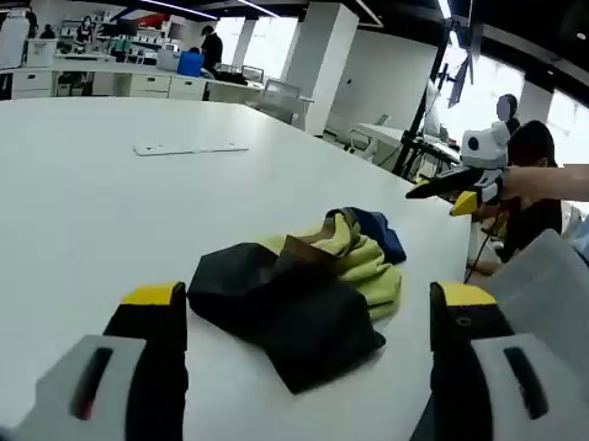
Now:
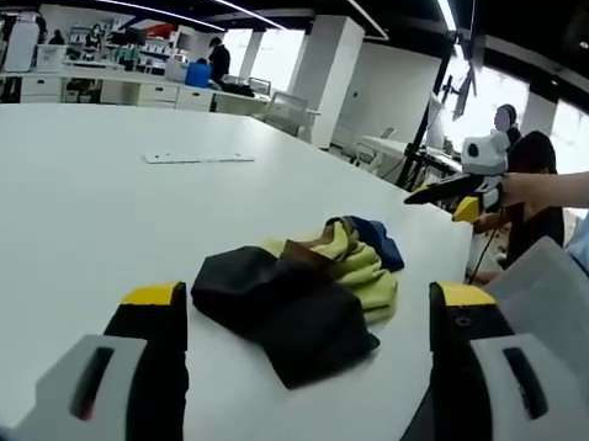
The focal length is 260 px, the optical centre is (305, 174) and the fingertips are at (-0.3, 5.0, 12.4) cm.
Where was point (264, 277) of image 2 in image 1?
[264, 276]
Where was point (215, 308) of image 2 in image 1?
[213, 311]
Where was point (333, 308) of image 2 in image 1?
[336, 306]
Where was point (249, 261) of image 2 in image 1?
[247, 259]
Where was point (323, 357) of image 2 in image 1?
[327, 359]
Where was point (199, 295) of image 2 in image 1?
[195, 297]
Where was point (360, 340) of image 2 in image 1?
[365, 339]
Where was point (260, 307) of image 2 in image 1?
[260, 308]
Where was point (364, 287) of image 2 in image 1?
[367, 283]
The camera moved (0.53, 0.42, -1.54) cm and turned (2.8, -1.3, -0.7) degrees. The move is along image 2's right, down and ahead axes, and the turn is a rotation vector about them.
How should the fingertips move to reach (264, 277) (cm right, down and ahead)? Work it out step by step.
Match in image 1: (264, 276)
Lens distortion: small
Corrected for the turn = (264, 276) rotated by (-2.8, 1.3, 0.7) degrees = (268, 290)
Disparity in y = 290 - 277 = 13 px
Pixels from centre = 290 - 174 = 116 px
Depth = (focal length · move down - pixels from centre · move ahead) / disparity = (260 · 0.42 - 116 · (-1.54)) / 13 = (109.2 - (-178.64)) / 13 = 287.84 / 13 = 22.1 cm
Right of the camera ≈ -3.7 cm
Down from the camera ≈ 9.4 cm
From the fingertips = (right, down, depth) - fingertips = (-3.7, 9.4, 22.1) - (-0.3, 5.0, 12.4) = (-3.4, 4.4, 9.7) cm
Would the fingertips close on that exact spot? no
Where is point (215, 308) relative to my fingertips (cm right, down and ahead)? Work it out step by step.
Match in image 1: (213, 311)
Lens distortion: significant, but it mostly cancels in the depth
Corrected for the turn = (213, 311) rotated by (-2.8, 1.3, 0.7) degrees = (215, 325)
Disparity in y = 325 - 308 = 17 px
Pixels from centre = 325 - 174 = 151 px
Depth = (focal length · move down - pixels from centre · move ahead) / disparity = (260 · 0.42 - 151 · (-1.54)) / 17 = (109.2 - (-232.54)) / 17 = 341.74 / 17 = 20.1 cm
Right of the camera ≈ -8.1 cm
Down from the camera ≈ 12.1 cm
From the fingertips = (right, down, depth) - fingertips = (-8.1, 12.1, 20.1) - (-0.3, 5.0, 12.4) = (-7.8, 7.1, 7.7) cm
Would the fingertips close on that exact spot? no
